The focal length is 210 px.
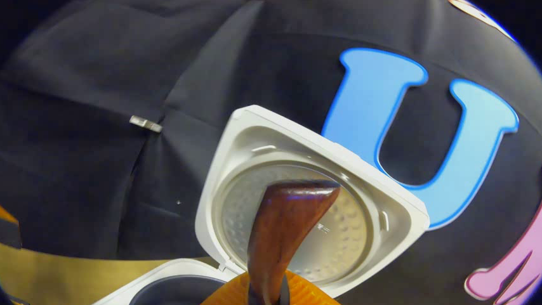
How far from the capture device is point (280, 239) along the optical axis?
0.262ft

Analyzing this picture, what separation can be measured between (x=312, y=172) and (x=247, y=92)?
390 millimetres

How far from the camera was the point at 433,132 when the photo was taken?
23.1cm

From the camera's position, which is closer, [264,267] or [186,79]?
[264,267]

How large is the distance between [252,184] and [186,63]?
55.8cm

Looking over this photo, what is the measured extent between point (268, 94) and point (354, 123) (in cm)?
21.8

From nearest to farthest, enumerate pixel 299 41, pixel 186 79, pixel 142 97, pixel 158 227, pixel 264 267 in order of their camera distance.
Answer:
pixel 264 267 < pixel 299 41 < pixel 158 227 < pixel 142 97 < pixel 186 79

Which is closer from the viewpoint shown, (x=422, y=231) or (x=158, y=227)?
(x=422, y=231)

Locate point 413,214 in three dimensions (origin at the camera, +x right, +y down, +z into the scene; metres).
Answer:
(0.129, 0.056, 0.141)

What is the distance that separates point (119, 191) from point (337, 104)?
61.8cm

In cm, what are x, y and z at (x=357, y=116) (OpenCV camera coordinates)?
(14.4, -7.3, 31.5)

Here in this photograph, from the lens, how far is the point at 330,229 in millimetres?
174

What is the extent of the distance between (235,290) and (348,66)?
39.7 centimetres

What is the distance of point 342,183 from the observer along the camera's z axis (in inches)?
6.60

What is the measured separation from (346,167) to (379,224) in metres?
0.073

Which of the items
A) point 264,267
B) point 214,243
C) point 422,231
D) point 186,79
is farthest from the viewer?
point 186,79

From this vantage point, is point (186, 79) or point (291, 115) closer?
point (291, 115)

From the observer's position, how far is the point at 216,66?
0.554 m

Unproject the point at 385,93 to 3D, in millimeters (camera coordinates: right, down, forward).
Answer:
(185, -116, 283)

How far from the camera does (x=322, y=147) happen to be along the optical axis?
0.159 meters

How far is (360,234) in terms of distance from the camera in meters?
0.168

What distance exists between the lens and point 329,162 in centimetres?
16.8

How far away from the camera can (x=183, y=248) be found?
42.9 centimetres
